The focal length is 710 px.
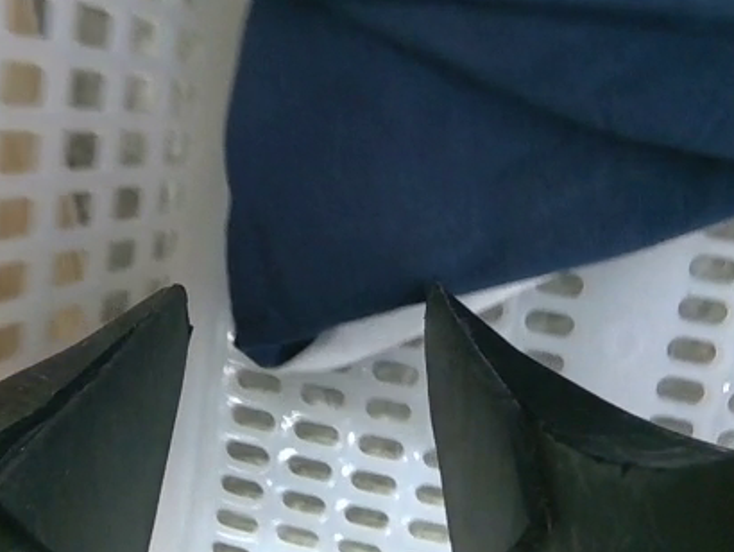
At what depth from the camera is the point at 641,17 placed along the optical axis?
0.132 m

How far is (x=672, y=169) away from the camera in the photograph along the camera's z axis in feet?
0.469

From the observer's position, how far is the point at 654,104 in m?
0.137

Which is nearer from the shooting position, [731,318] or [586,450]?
[586,450]

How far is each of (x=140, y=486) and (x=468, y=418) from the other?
2.13 inches

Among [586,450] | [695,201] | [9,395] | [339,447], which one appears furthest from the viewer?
[339,447]

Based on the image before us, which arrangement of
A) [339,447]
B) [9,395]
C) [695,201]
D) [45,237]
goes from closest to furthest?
[9,395] → [45,237] → [695,201] → [339,447]

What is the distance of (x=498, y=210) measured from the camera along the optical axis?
0.146 m

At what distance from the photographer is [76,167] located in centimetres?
11.4

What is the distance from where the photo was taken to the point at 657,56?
13.5cm

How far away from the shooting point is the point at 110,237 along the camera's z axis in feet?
0.419

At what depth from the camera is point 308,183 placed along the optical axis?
14.6 centimetres

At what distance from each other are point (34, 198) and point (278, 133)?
5.4 centimetres

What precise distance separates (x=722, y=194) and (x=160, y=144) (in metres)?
0.113

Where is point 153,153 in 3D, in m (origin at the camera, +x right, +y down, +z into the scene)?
(-0.042, -0.024, 0.134)

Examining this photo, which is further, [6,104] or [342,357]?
[342,357]

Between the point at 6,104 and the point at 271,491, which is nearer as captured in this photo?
the point at 6,104

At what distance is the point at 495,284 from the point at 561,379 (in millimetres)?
53

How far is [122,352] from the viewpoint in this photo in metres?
0.105

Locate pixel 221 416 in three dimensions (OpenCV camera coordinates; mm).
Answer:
(-36, 34, 172)

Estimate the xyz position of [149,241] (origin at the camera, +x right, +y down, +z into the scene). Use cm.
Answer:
(-4.4, -0.7, 14.1)

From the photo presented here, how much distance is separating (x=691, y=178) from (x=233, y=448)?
0.395ft
